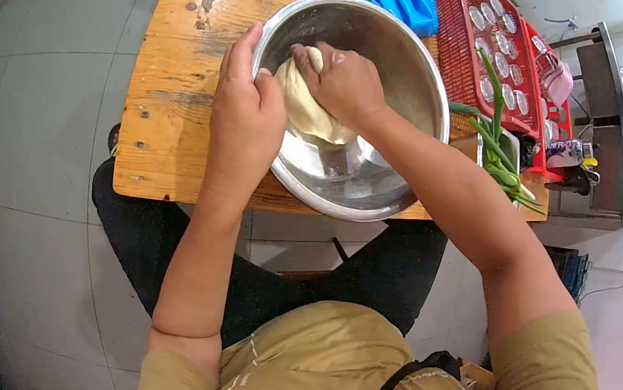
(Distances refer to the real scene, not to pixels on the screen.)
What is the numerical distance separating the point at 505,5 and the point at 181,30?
2.430ft

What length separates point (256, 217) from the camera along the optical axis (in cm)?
94.2

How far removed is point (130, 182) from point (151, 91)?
0.378 feet

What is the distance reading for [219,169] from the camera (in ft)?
0.690

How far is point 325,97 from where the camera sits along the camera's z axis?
1.061 ft

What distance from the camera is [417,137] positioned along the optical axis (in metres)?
0.294

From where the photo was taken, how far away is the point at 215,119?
0.214m

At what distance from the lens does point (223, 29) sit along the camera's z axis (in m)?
0.322

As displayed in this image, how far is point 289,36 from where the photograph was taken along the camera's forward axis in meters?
0.318

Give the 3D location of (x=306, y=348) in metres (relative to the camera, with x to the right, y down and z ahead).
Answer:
(-0.007, 0.191, 0.311)

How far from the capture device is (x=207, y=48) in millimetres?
318

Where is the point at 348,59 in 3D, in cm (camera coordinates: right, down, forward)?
(4.3, -16.1, 30.5)

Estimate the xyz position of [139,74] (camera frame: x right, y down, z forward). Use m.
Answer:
(-0.222, -0.150, 0.283)

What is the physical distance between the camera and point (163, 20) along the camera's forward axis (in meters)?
0.288
